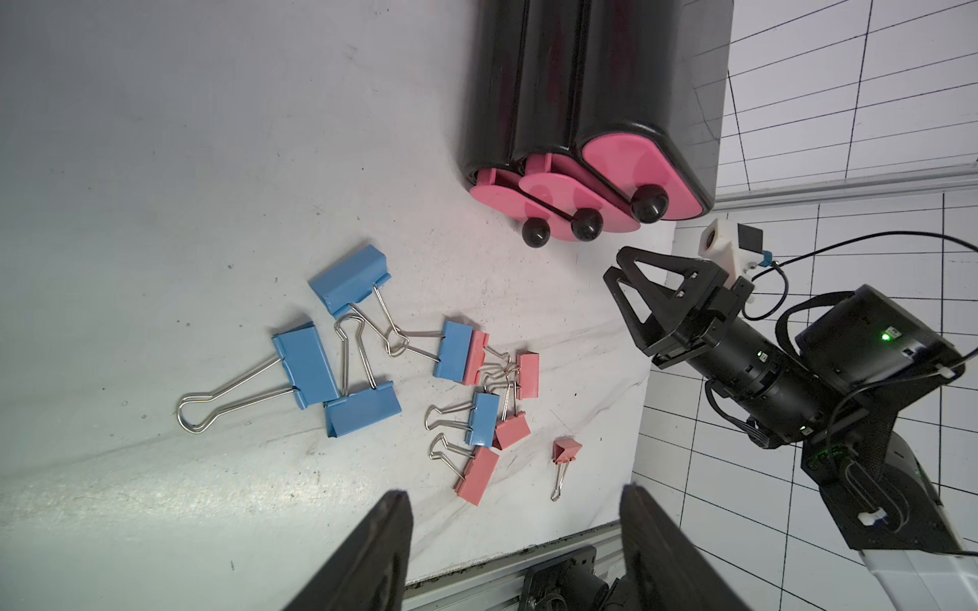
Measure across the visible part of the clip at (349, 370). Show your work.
Physical span ≈ 7.7 cm
Edge pixels: (336, 322), (365, 426)
Span in the image = √((365 − 336)² + (426 − 322)²) = 108 px
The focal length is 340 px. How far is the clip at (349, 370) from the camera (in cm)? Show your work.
Distance from the camera = focal length × physical span / span in the image = 340 × 7.7 / 108 = 24.2 cm
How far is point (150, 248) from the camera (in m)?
0.178
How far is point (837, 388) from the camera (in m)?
0.234
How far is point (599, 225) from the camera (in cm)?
32.2
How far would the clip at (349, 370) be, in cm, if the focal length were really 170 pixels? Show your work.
Distance from the camera = focal length × physical span / span in the image = 170 × 7.7 / 108 = 12.1 cm
